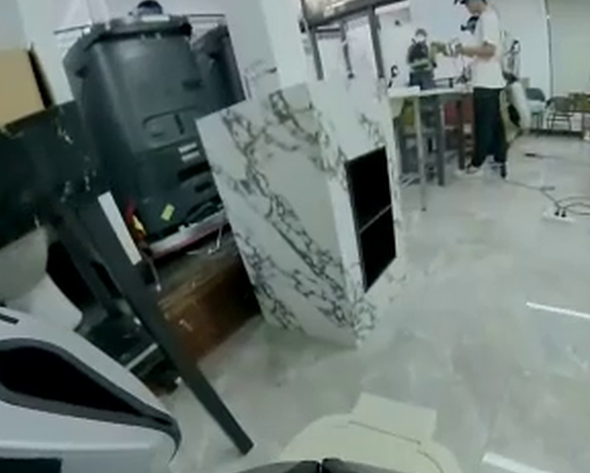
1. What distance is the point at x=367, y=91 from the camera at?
The depth is 93.2cm.
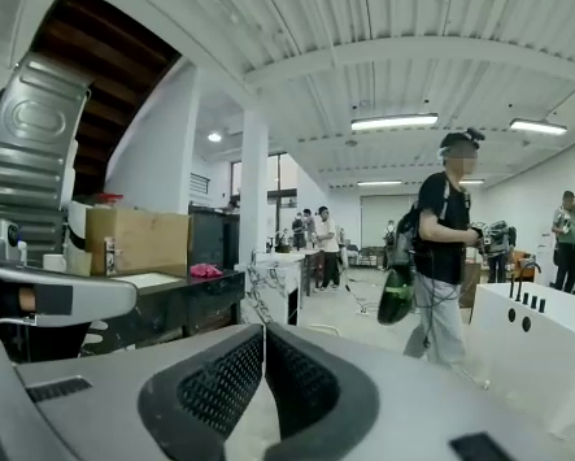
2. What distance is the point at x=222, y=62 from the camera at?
The depth is 147.4cm.
